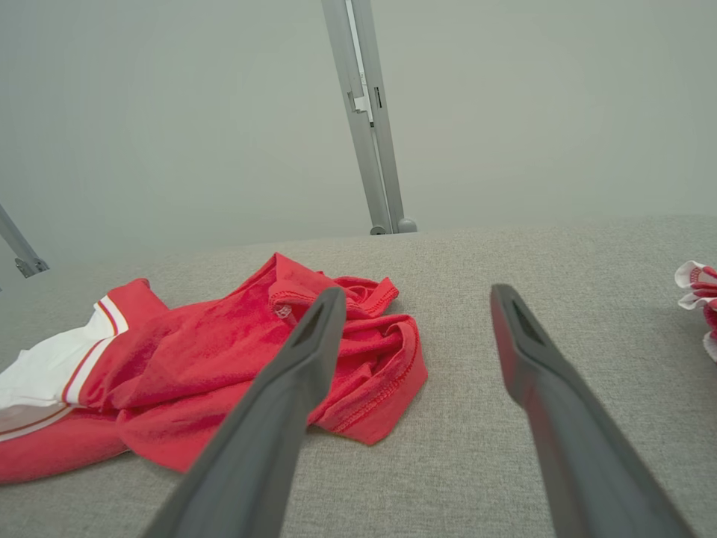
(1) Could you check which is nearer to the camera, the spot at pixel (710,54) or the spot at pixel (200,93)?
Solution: The spot at pixel (710,54).
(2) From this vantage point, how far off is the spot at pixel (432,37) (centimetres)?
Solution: Approx. 59.1 cm.
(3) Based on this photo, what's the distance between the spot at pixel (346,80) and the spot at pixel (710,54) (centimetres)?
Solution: Approx. 59.0 cm.
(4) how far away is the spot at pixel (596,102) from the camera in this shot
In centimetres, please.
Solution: Approx. 57.2 cm.
